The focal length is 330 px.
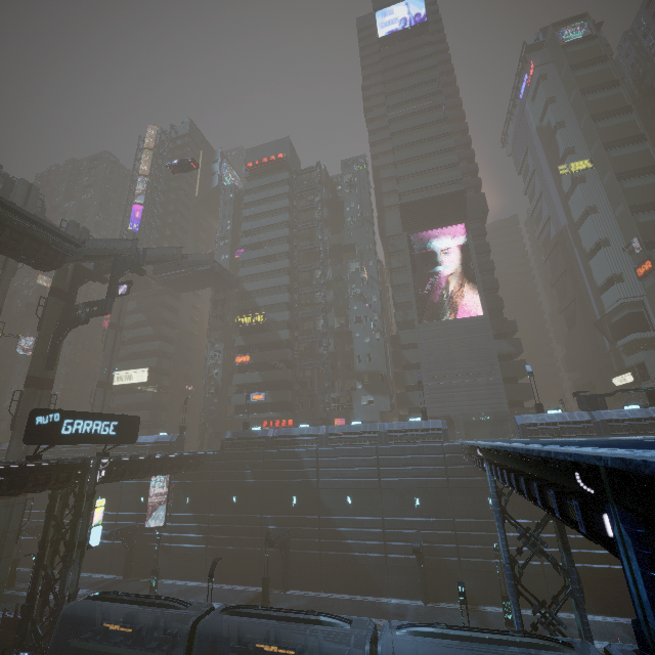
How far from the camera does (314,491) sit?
3177 centimetres

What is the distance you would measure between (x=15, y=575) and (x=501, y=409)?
180 feet

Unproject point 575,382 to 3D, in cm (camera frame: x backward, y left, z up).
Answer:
(-6384, -4838, -1067)

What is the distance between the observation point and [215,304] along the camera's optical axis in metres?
56.5

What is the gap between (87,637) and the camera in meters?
16.5

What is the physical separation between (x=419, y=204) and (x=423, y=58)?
29.3m

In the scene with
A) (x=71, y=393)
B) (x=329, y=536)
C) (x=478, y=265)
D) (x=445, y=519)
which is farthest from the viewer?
(x=71, y=393)

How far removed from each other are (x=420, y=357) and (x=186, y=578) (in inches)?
1393

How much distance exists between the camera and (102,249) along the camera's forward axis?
32469mm

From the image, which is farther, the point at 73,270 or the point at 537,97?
the point at 537,97

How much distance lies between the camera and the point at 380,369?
151 feet

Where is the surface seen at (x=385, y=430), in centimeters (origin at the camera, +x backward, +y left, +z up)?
(-3203, -566, -1006)

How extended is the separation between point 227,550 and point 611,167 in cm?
7204

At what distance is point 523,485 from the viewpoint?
977cm

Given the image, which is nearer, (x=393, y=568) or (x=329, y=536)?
(x=393, y=568)

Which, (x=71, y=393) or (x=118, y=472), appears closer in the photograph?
(x=118, y=472)

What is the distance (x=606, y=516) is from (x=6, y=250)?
38.0 meters

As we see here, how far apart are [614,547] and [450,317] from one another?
60.4 m

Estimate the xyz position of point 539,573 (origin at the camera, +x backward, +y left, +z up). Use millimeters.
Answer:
(-25000, -16211, -18789)

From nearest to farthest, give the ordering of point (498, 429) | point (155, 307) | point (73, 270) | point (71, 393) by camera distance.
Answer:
point (73, 270) < point (498, 429) < point (155, 307) < point (71, 393)

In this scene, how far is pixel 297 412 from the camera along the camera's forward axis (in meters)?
45.3

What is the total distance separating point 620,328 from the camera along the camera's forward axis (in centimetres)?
4822

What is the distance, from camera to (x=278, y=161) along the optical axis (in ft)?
197
